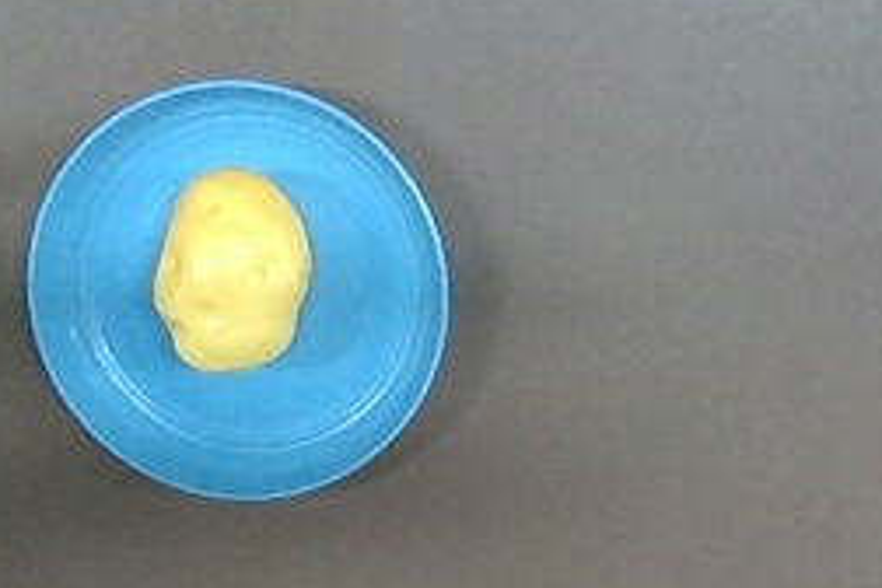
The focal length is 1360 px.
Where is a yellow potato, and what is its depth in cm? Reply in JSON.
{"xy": [232, 285], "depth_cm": 59.2}
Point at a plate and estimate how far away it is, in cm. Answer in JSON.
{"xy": [278, 428], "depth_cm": 64.8}
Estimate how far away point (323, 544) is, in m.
0.67
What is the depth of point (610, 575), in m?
0.67
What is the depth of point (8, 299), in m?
0.65
